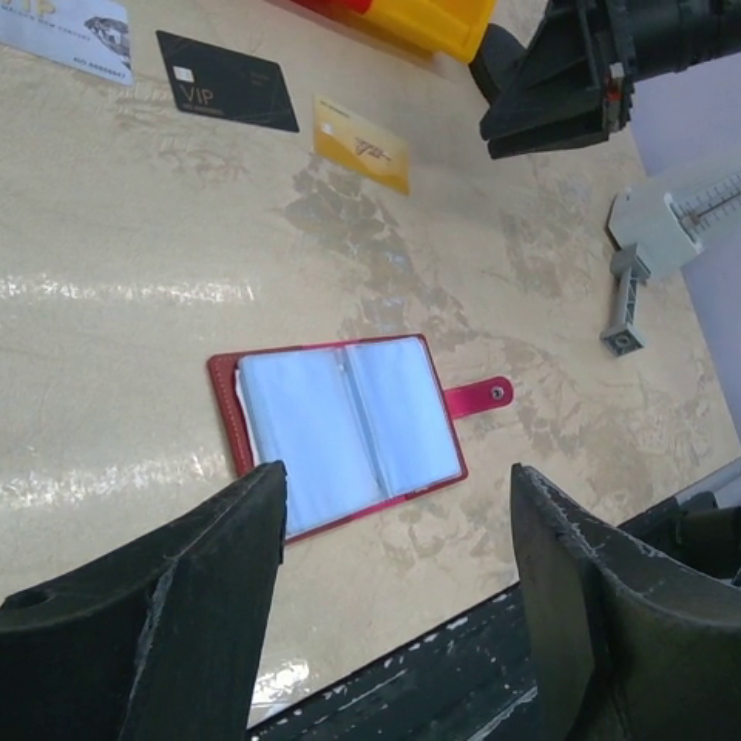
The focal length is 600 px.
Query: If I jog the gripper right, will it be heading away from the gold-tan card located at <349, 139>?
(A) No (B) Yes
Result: (B) Yes
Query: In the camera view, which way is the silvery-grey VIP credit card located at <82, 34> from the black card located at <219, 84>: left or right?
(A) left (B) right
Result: (A) left
